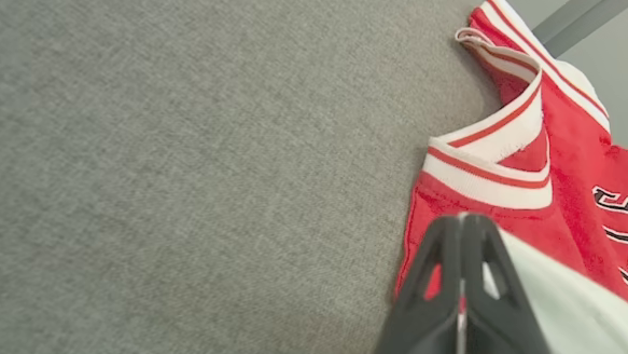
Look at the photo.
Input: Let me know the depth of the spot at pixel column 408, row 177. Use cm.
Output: ~22.7 cm
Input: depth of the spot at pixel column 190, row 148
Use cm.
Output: ~17.7 cm
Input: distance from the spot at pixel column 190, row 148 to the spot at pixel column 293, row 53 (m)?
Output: ~0.069 m
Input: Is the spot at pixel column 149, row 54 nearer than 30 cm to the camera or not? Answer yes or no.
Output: yes
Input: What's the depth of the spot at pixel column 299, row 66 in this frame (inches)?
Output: ~8.7 in
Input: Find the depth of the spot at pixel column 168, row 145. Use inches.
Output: ~6.9 in
